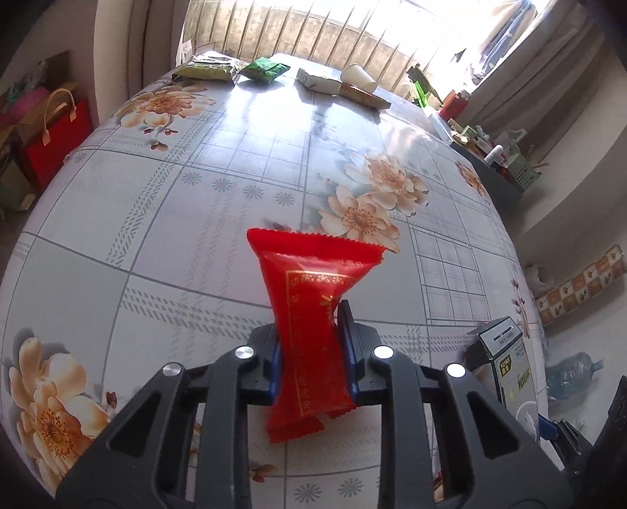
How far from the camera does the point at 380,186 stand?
22.6 centimetres

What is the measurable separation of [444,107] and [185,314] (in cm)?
117.1

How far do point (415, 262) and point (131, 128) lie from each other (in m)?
0.29

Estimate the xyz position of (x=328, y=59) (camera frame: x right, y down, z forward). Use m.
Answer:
(0.112, -1.536, 1.499)

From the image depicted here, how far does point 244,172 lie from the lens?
0.575 feet

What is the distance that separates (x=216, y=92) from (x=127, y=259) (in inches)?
9.35

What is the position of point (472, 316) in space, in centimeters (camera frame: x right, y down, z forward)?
(14.3, 6.1, 17.8)

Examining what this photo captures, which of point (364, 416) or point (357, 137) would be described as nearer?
point (364, 416)

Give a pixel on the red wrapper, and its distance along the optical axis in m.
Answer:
(314, 313), 0.090 m

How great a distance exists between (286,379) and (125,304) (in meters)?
0.09

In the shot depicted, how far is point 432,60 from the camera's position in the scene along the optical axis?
1.31 m

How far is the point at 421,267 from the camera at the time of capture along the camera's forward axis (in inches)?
7.30

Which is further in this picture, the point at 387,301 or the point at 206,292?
the point at 387,301

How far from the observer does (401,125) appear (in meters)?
0.36

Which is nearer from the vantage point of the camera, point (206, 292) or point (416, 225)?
point (206, 292)

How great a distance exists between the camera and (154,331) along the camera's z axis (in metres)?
0.10

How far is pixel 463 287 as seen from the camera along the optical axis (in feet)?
0.63

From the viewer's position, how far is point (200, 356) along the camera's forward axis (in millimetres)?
101
